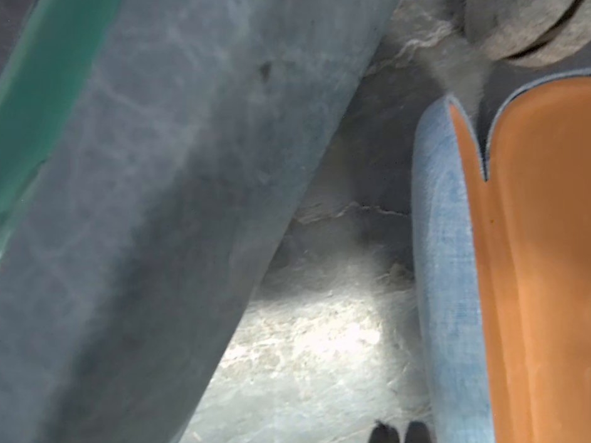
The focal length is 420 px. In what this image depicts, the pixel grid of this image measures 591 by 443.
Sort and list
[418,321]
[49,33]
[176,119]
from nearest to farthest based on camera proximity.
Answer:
[176,119]
[49,33]
[418,321]

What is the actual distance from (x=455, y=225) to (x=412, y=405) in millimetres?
94

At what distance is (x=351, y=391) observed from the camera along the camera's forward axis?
0.158 meters

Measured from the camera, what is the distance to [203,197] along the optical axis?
6.9 centimetres

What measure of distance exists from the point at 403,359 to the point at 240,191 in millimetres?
107

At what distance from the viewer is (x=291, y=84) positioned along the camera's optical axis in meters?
0.075

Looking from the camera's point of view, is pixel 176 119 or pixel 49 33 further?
pixel 49 33

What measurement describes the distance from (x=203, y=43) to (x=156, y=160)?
15 millimetres

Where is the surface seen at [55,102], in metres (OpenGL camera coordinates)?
(-0.062, 0.030, -0.129)

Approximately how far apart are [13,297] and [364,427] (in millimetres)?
132

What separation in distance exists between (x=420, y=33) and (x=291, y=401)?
129mm

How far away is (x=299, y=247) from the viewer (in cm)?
14.7

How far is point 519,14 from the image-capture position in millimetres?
92

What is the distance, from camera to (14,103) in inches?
4.84

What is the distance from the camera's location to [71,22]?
0.121m

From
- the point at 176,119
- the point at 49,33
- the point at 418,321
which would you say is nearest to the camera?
the point at 176,119

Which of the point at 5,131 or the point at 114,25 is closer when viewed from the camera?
the point at 114,25

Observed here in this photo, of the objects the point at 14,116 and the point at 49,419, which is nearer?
the point at 49,419

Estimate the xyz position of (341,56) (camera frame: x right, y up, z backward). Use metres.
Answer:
(0.010, 0.033, -0.089)

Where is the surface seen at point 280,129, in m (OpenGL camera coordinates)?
(-0.002, 0.016, -0.080)

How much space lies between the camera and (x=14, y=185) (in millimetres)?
134

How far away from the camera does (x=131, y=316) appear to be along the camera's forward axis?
0.068 m
